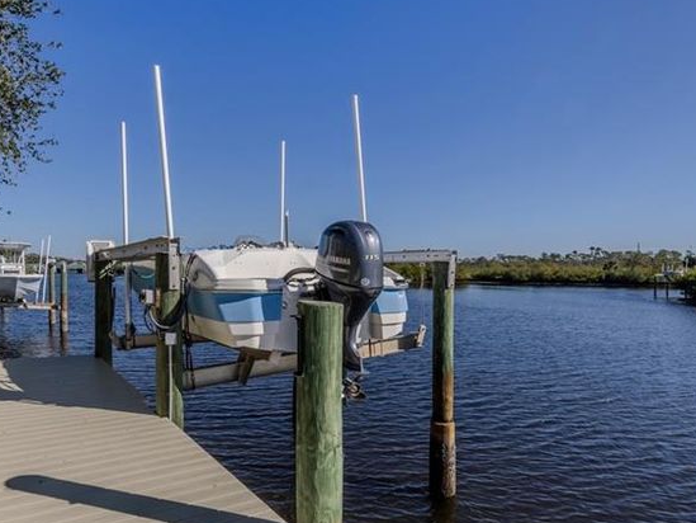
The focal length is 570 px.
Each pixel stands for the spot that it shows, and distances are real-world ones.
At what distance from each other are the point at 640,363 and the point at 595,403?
21.0 feet

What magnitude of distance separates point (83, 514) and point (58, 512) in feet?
0.53

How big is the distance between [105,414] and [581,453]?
252 inches

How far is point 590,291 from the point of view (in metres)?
76.1

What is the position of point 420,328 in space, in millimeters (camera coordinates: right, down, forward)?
(827, 848, 7149)

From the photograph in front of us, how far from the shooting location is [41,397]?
19.8 ft

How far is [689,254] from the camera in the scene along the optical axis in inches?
3507

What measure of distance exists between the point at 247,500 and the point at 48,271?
2281cm

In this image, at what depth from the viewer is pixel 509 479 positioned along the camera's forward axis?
703 centimetres

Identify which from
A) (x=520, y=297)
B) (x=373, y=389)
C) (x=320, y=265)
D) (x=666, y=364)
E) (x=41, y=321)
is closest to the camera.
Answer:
(x=320, y=265)

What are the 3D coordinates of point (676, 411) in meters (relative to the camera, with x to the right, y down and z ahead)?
(5.86, 2.84, 11.36)

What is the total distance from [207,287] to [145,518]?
10.6 feet

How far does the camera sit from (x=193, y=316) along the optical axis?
6.57 m

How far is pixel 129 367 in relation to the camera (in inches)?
534

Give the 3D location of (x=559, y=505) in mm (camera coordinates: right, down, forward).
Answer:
(2223, 2657, 6339)

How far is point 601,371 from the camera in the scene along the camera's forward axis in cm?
1547

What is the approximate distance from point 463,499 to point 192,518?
3939mm

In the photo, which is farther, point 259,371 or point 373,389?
point 373,389

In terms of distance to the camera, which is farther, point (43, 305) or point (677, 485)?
point (43, 305)

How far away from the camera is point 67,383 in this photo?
688cm

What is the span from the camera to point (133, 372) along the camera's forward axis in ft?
42.4

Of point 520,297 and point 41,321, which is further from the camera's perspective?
point 520,297

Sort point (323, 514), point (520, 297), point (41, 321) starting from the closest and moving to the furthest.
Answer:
1. point (323, 514)
2. point (41, 321)
3. point (520, 297)
